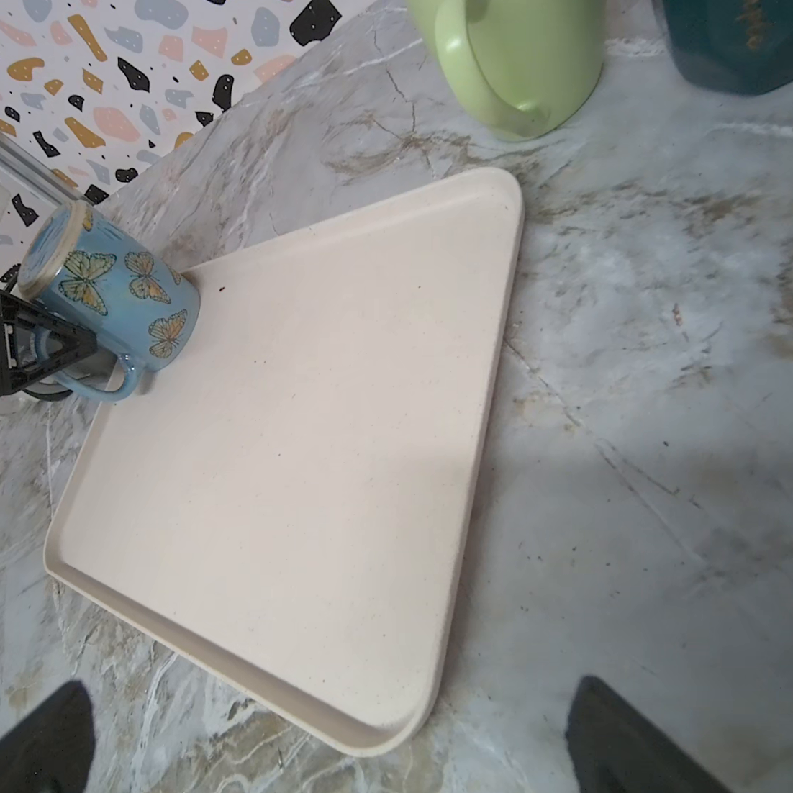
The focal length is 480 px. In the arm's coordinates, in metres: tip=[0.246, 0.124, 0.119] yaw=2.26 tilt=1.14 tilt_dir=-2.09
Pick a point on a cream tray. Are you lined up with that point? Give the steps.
Cream tray: pixel (286, 463)
Spot straight below the gripper: (519, 726)
Error right in the picture ≈ -0.112 m
Error up in the picture ≈ 0.127 m
Picture right, in the arm's axes = (cos(yaw), sin(yaw)) = (cos(2.26), sin(2.26)) = (-0.636, 0.772)
Picture up, in the arm's axes = (-sin(yaw), cos(yaw)) = (-0.772, -0.636)
Move = error right × picture right + error up × picture up = -0.112 × (-0.636, 0.772) + 0.127 × (-0.772, -0.636) = (-0.027, -0.167) m
Goal = tip + move = (0.246, 0.124) + (-0.027, -0.167) = (0.219, -0.043) m
Length of the move = √((-0.027)² + (-0.167)²) = 0.169 m
Lined up (within 0.02 m)? 0.169 ≥ 0.02, so no
